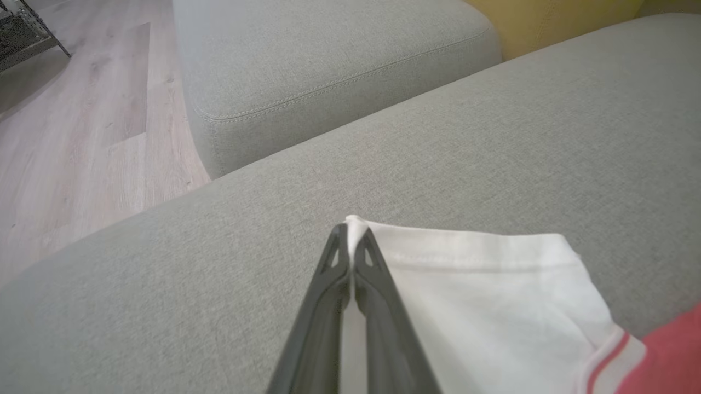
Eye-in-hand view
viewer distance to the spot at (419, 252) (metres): 0.162
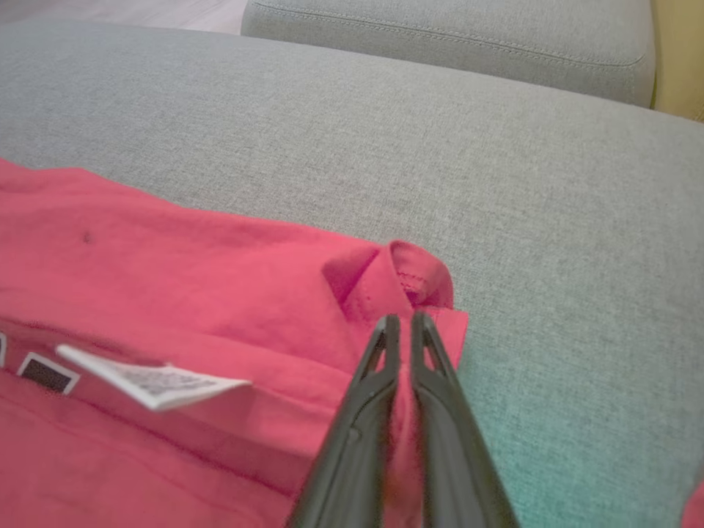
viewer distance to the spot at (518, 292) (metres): 0.150
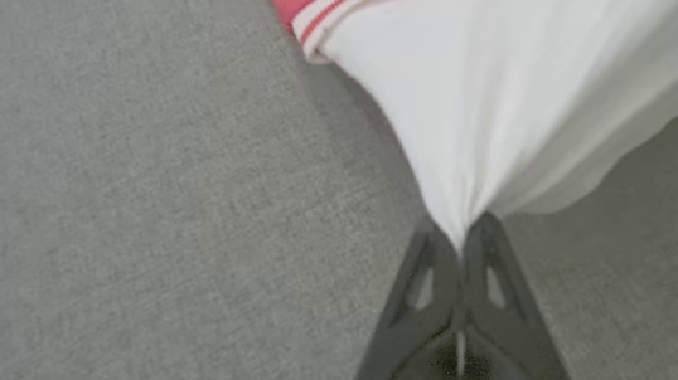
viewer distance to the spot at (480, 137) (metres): 0.110
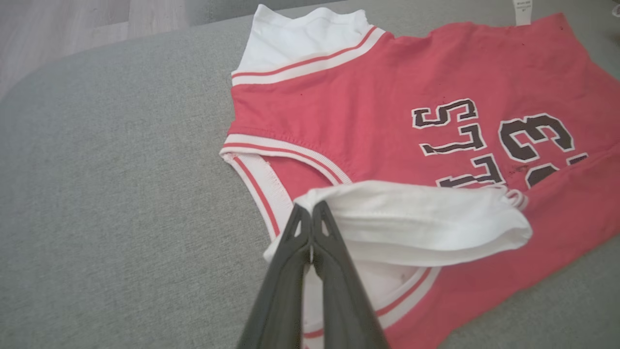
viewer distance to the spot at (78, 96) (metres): 0.216
